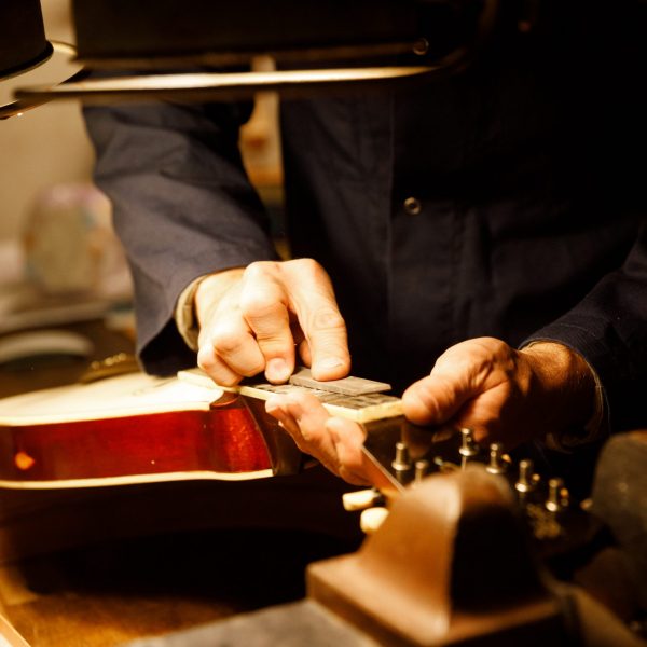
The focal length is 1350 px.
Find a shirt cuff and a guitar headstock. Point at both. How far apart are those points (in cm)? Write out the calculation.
Shirt cuff: at (591, 425), depth ≈ 96.4 cm
Guitar headstock: at (463, 451), depth ≈ 77.3 cm
Difference across the image ≈ 11.1 cm
Depth difference = 96.4 − 77.3 = 19.1 cm
Distance = √(difference across the image² + depth difference²) = √(11.1² + 19.1²) = 22.1 cm
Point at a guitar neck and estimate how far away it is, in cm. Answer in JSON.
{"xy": [335, 401], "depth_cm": 85.6}
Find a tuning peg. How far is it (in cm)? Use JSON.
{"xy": [467, 445], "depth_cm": 77.6}
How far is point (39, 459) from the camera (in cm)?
100.4
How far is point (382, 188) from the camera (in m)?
1.134
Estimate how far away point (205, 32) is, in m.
0.643
